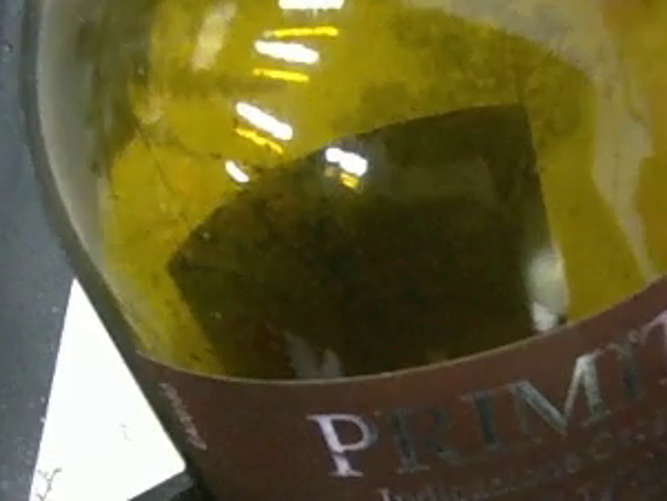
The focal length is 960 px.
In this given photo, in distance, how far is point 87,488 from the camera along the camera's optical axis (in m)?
0.295

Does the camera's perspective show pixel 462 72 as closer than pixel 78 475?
Yes

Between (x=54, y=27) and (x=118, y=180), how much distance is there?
1.5cm

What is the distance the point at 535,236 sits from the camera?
0.242 ft

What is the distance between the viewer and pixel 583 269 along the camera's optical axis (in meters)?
0.075

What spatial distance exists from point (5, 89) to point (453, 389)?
0.203m

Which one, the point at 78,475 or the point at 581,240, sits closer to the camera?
the point at 581,240

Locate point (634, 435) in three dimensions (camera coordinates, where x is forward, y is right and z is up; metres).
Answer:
(0.082, 0.027, -0.016)

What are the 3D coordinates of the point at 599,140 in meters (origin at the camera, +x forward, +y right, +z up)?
(0.074, 0.021, 0.009)

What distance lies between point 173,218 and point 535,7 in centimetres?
3.3

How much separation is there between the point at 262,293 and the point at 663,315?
0.109 feet

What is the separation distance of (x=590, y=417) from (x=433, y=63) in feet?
0.106

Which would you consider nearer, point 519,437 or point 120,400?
point 519,437

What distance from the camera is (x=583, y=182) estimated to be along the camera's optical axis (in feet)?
0.242

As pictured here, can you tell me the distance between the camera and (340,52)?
0.243 feet

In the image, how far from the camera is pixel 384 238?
7.4 cm

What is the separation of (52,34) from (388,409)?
42 mm

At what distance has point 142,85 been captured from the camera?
81 millimetres

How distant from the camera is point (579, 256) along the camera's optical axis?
0.075 meters

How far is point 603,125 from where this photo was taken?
7.4cm

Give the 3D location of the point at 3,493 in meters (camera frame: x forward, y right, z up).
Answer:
(0.297, -0.092, -0.070)
